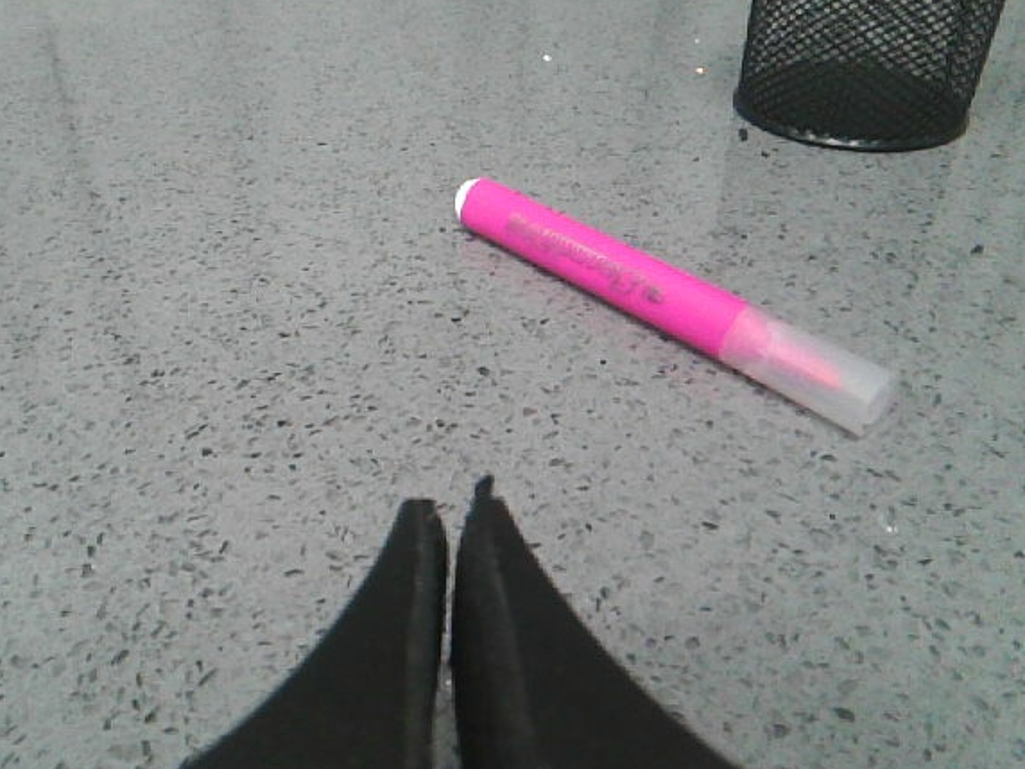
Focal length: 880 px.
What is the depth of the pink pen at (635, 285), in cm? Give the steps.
Physical size ~ 12.5 cm
Edges: (455, 195), (883, 409)
Size in pixels = sqrt((883 - 455)**2 + (409 - 195)**2) = 479 px
Depth = focal length * physical size / size in pixels = 880 * 12.5 / 479 = 23.0 cm
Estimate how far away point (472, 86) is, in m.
0.360
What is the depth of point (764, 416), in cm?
18.6
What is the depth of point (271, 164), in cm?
30.4
